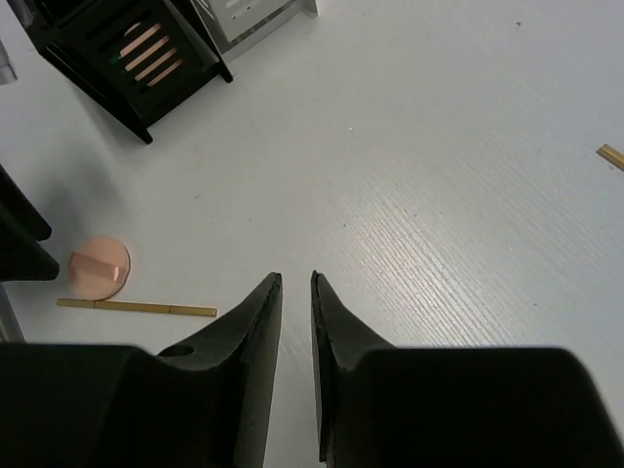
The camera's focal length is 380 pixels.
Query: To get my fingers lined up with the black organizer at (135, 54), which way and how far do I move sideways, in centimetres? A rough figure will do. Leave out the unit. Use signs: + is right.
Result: -14
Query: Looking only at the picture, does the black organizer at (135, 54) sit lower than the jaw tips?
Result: no
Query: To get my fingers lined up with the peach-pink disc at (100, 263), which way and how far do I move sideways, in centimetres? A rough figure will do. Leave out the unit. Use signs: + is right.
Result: -19
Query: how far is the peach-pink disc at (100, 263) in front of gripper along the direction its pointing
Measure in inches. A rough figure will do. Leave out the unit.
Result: 5
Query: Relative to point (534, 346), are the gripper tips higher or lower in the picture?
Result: higher
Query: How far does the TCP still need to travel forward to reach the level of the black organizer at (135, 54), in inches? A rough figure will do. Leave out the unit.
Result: 9
